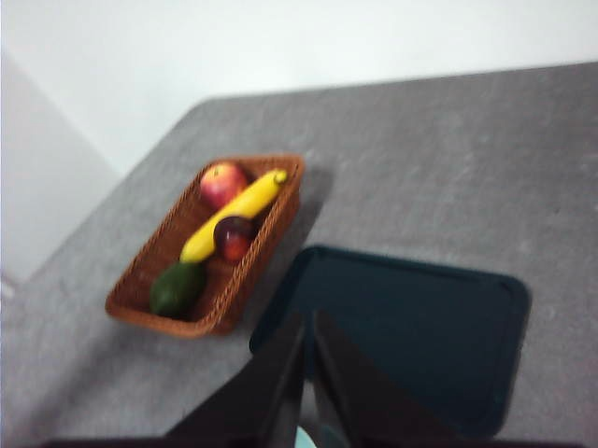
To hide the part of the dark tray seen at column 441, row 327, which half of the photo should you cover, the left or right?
right
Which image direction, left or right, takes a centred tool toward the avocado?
left
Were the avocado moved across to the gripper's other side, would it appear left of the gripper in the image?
no
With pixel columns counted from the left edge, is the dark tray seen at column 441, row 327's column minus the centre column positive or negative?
positive
